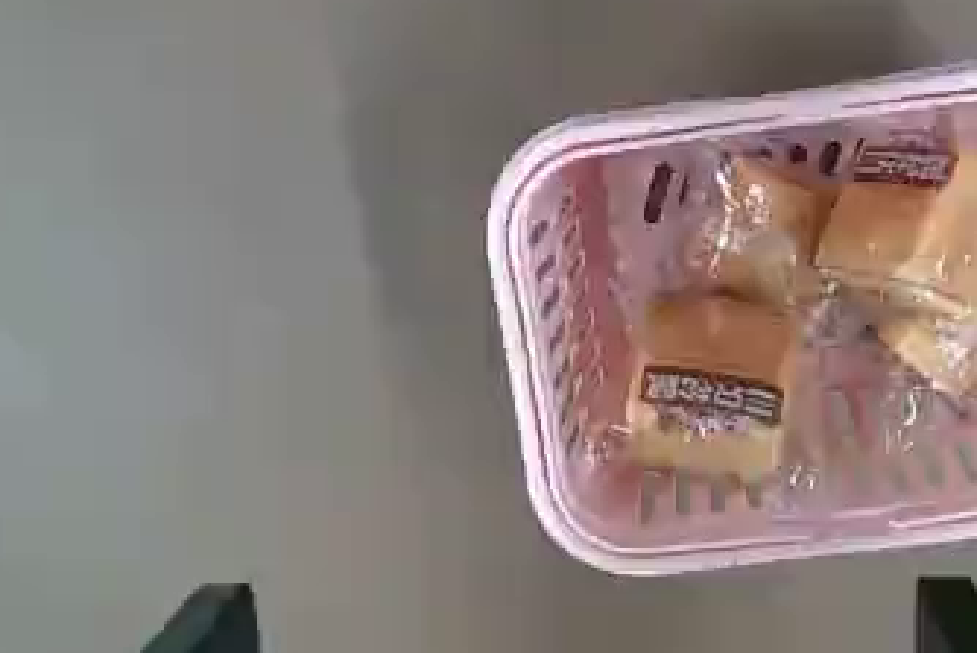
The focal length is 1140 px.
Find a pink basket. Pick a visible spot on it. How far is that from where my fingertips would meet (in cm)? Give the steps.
Where the fingertips would meet: pixel (596, 586), depth ≈ 15.6 cm
Pink basket: pixel (525, 335), depth ≈ 47.3 cm
Forward = object depth - fingertip depth = 47.3 - 15.6 = 31.7 cm
Right of the fingertips ≈ -4.7 cm
Down from the fingertips ≈ 0.6 cm
Straight-line distance = sqrt(forward^2 + right^2 + down^2) = sqrt(31.7^2 + (-4.7)^2 + 0.6^2) = 32.1 cm
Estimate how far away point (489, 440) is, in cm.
64.8
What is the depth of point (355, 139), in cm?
62.0
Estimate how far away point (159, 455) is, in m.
0.654
